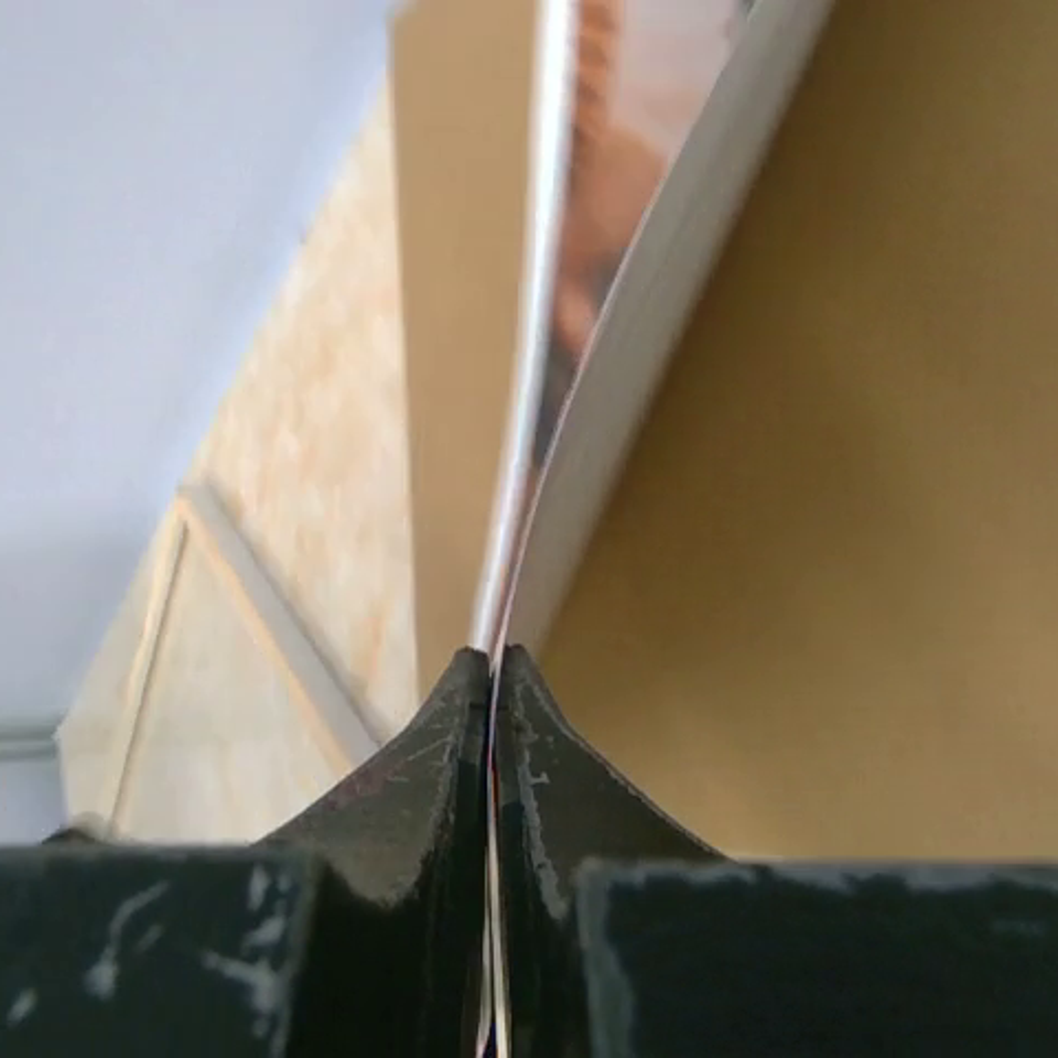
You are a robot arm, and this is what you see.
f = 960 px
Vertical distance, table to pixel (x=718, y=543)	0 millimetres.
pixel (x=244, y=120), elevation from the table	42 millimetres.
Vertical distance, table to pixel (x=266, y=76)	41 millimetres.
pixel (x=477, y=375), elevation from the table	0 millimetres.
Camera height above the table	244 millimetres.
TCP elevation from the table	151 millimetres.
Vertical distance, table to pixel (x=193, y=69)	78 millimetres.
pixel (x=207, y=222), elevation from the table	39 millimetres.
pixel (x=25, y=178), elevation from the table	139 millimetres.
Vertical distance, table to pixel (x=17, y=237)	135 millimetres.
